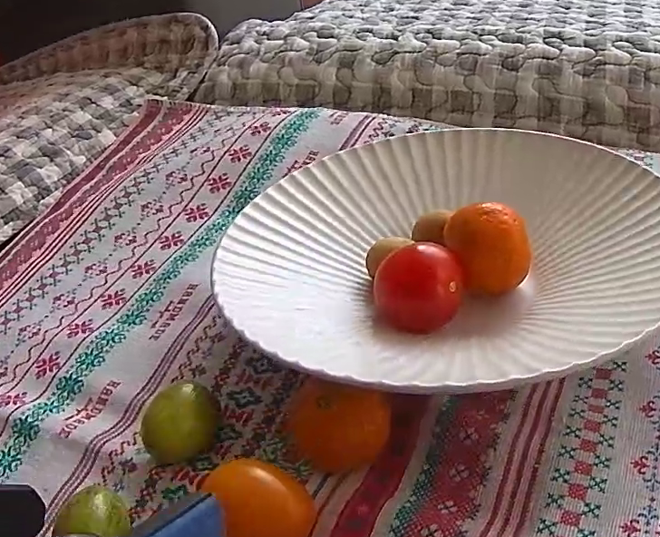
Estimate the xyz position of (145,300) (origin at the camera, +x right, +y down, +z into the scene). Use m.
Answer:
(-0.098, 0.015, 0.348)

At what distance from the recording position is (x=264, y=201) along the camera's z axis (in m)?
0.34

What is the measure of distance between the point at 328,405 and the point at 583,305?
11.3 cm

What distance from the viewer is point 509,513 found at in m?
0.20

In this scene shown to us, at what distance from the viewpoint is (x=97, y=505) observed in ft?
0.69

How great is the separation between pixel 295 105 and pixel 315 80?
0.083ft

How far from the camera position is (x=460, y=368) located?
22.1cm

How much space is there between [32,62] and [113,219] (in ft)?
1.50

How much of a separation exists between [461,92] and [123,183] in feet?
0.79

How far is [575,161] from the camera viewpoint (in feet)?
1.10

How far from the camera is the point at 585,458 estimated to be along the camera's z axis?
213mm

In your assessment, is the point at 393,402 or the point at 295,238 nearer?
the point at 393,402

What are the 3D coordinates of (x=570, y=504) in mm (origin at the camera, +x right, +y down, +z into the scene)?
(76, 76, 197)

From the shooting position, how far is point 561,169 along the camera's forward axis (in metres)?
0.34

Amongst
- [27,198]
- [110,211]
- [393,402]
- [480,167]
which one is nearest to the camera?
[393,402]

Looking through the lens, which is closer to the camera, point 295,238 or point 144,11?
point 295,238

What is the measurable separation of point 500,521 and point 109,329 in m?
0.22

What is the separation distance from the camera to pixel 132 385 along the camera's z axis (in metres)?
0.29

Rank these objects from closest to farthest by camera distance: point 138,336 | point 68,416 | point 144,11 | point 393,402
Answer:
point 393,402 → point 68,416 → point 138,336 → point 144,11

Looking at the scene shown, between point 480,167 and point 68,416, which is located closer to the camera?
point 68,416

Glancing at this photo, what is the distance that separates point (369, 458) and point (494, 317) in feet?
0.29

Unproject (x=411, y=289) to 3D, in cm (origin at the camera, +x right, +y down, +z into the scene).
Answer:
(3.3, 0.9, 27.1)

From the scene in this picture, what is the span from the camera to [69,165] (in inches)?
19.44
